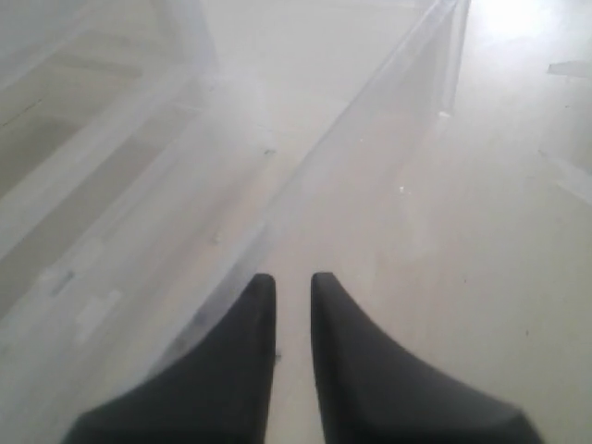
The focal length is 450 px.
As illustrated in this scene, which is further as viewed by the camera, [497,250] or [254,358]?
[497,250]

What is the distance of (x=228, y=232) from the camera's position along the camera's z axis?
29.6 centimetres

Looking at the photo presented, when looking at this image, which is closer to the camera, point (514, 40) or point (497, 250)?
point (497, 250)

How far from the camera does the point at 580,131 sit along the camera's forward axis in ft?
0.966

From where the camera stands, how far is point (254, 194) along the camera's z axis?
31.5 cm

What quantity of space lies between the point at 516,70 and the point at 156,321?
0.310 m

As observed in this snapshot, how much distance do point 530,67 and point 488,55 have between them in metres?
0.035

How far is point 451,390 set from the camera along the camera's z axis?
0.061 m

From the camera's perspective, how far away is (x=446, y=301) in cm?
23.7

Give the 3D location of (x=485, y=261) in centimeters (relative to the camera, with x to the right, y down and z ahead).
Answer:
(10.3, 3.2, 24.8)

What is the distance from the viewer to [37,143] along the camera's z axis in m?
0.407

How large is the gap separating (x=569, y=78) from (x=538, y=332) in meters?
0.204

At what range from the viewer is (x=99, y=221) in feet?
1.073

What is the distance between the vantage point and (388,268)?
25.7cm

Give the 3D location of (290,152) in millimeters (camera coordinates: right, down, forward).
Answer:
(-2, -37, 338)

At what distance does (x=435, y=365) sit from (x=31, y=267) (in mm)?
262

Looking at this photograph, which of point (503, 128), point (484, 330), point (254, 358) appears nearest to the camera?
point (254, 358)
